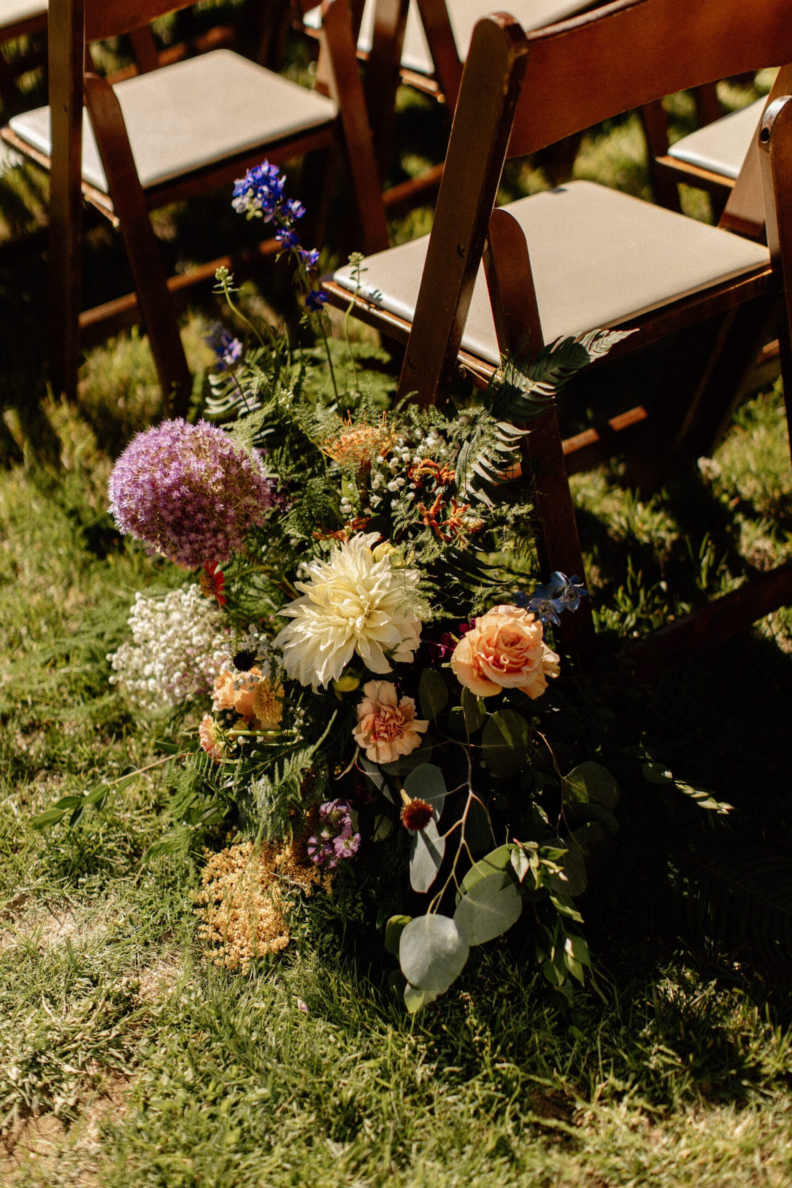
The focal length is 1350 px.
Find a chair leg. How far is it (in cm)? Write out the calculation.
Location: (544, 428)
Edge pixels: (498, 210), (583, 663)
Size in the image = √((583 − 498)² + (663 − 210)²) = 461 px
Real size ≈ 37.7 cm
Distance from the camera = focal length × real size / size in the image = 1350 × 37.7 / 461 = 110.4 cm
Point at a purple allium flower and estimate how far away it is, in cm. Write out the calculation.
Location: (189, 492)
Edge pixels: (113, 472), (266, 512)
Size in the image = √((266 − 113)² + (512 − 472)²) = 158 px
Real size ≈ 12.0 cm
Distance from the camera = focal length × real size / size in the image = 1350 × 12.0 / 158 = 102.5 cm
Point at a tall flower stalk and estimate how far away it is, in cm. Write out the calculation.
Location: (285, 222)
Edge pixels: (254, 168), (338, 398)
Size in the image = √((338 − 254)² + (398 − 168)²) = 245 px
Real size ≈ 21.7 cm
Distance from the camera = focal length × real size / size in the image = 1350 × 21.7 / 245 = 119.6 cm
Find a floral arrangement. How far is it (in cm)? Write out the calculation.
Location: (370, 643)
Edge pixels: (240, 185), (460, 970)
Size in the image = √((460 − 240)² + (970 − 185)²) = 815 px
Real size ≈ 66.1 cm
Distance from the camera = focal length × real size / size in the image = 1350 × 66.1 / 815 = 109.5 cm
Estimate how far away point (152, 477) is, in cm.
100.8
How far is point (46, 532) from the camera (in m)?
1.508
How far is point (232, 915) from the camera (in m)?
1.123
